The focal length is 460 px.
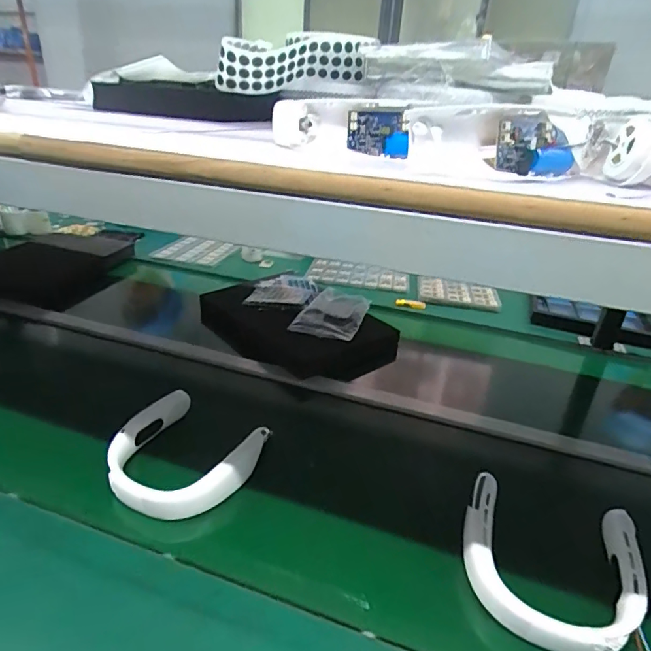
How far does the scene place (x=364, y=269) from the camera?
60.33 inches

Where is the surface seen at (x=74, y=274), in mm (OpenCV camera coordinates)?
(-738, -151, 1354)

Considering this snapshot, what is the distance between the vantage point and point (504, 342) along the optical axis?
128.0cm

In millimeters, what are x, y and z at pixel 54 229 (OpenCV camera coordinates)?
(-981, -349, 1665)

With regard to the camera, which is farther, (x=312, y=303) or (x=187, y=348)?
(x=312, y=303)

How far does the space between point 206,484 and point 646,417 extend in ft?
6.186

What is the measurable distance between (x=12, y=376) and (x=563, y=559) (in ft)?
6.603

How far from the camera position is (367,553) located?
0.568 metres

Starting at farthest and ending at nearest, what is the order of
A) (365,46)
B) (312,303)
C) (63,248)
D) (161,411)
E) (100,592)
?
(63,248) > (312,303) > (365,46) > (161,411) > (100,592)

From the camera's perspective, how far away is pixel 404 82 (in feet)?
2.867

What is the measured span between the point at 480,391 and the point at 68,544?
1073 millimetres

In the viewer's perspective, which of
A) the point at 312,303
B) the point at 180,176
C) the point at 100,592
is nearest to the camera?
the point at 180,176

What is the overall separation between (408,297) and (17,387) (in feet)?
5.085

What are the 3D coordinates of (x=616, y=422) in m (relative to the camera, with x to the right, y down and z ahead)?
(1.182, 0.394, 1.866)

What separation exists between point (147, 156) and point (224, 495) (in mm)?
460

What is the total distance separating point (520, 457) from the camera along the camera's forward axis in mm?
1374

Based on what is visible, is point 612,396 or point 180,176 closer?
point 180,176

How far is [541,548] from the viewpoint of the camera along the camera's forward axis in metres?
1.331

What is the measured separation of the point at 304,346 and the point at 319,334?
0.049 meters

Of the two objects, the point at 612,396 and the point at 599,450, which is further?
the point at 612,396

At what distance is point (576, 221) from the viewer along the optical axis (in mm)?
273

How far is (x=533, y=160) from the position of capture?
1.126ft

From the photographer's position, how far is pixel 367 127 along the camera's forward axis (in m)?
0.427
